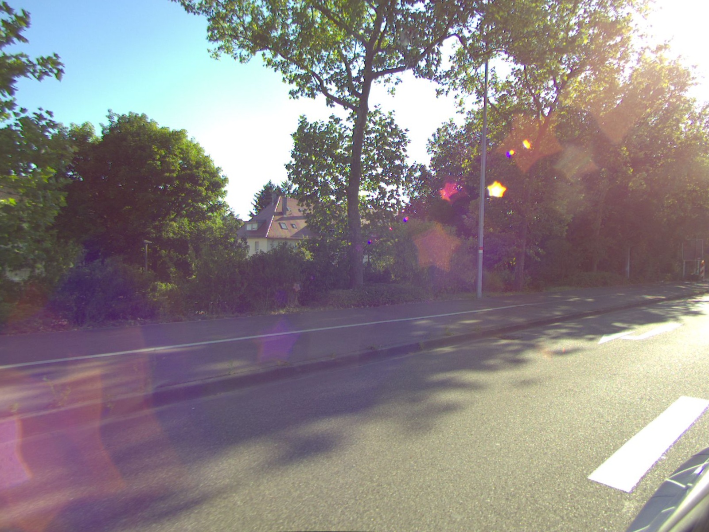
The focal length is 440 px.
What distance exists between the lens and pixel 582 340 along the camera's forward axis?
8.67m

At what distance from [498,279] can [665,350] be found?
10.9 metres

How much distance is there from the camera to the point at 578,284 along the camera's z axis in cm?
2251

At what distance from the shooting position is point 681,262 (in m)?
37.9

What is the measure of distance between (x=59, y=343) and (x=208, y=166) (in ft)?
83.6

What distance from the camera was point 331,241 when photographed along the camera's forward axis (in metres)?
12.7

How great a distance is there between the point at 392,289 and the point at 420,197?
34.1 metres

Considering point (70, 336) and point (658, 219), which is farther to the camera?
point (658, 219)

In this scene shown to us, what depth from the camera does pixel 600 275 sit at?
24.7 m

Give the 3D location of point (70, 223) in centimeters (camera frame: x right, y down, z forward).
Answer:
(-1906, -271, 2833)

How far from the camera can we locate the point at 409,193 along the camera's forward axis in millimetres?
46831

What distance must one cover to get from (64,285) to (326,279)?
6.40 m

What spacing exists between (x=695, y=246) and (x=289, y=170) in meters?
37.8

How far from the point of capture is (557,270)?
23.6 meters

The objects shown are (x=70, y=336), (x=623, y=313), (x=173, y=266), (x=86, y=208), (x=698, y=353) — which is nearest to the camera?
(x=70, y=336)

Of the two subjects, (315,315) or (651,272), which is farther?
(651,272)

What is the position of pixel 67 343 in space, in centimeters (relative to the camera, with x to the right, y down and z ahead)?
(-408, 106, 601)

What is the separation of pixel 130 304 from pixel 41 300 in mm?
1705

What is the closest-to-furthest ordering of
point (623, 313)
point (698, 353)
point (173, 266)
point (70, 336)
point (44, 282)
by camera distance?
point (70, 336), point (698, 353), point (44, 282), point (173, 266), point (623, 313)

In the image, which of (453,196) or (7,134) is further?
(453,196)

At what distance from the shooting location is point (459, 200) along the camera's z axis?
113ft

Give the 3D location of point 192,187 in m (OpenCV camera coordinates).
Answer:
(-10.58, -4.88, 27.91)

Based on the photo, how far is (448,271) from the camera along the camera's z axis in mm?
17418
